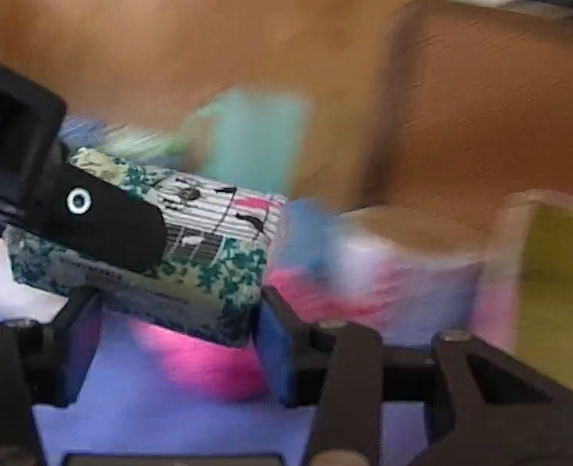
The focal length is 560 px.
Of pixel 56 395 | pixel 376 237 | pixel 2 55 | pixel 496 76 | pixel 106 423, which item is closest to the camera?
pixel 56 395

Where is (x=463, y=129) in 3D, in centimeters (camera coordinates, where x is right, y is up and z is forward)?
(18.1, 9.8, 54.0)

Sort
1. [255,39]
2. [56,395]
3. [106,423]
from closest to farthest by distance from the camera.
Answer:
[56,395], [106,423], [255,39]

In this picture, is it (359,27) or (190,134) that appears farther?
(190,134)

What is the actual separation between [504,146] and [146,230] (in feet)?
1.617

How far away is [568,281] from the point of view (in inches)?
15.99

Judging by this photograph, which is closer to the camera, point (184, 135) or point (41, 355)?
point (41, 355)

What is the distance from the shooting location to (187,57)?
61.0cm

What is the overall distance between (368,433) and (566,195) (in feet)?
1.786

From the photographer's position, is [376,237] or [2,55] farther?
[2,55]

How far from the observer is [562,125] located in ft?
1.699

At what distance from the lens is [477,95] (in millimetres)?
530

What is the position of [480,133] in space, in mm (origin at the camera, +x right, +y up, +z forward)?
(198, 93, 538)

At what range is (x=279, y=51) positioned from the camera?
0.589 metres

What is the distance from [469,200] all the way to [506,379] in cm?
49.5

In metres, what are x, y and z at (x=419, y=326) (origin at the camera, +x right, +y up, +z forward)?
(0.080, -0.056, 0.325)

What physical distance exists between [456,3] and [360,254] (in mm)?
345

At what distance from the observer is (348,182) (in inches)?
23.47

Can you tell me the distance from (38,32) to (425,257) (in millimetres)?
576

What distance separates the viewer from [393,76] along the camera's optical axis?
54.7 centimetres

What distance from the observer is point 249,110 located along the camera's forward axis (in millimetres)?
509

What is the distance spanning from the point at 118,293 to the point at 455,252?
0.231 meters

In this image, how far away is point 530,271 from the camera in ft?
1.364
